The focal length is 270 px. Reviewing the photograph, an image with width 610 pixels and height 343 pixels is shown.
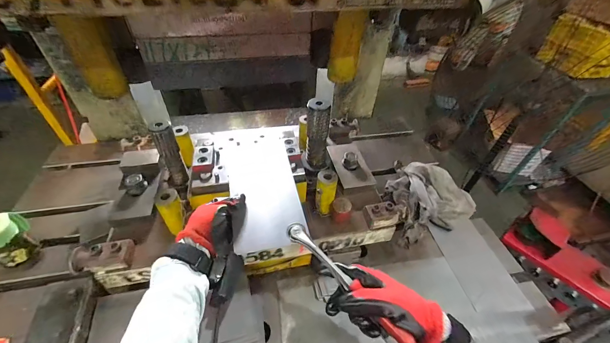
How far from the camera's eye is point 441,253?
0.681 meters

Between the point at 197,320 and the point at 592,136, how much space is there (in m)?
2.786

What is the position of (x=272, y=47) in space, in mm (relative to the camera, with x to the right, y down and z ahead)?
(-45, -169, 373)

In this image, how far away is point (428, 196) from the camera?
0.736 m

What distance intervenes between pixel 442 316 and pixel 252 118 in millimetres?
1300

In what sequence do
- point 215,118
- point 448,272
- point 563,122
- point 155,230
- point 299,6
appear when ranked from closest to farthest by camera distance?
1. point 299,6
2. point 155,230
3. point 448,272
4. point 215,118
5. point 563,122

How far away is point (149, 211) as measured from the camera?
1.833 ft

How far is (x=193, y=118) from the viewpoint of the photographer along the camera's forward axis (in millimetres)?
1410

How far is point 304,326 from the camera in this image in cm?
54.9

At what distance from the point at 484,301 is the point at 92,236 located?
3.013 feet

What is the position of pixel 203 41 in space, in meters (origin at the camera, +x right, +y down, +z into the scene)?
(-0.130, -0.166, 0.350)

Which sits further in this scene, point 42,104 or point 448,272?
point 42,104

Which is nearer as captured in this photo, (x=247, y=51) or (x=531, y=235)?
(x=247, y=51)

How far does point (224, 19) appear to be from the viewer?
0.337m

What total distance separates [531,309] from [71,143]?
1.520 meters

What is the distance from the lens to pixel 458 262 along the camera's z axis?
66.3cm

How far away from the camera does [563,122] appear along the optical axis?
2.146 m

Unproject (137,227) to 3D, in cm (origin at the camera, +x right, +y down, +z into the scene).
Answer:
(-33.1, 11.1, 54.0)

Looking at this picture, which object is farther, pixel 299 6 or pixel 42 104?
pixel 42 104

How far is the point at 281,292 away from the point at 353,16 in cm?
53.1

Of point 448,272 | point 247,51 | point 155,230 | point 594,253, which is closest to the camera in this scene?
point 247,51

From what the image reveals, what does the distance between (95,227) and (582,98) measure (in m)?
2.789

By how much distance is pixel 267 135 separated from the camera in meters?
0.640
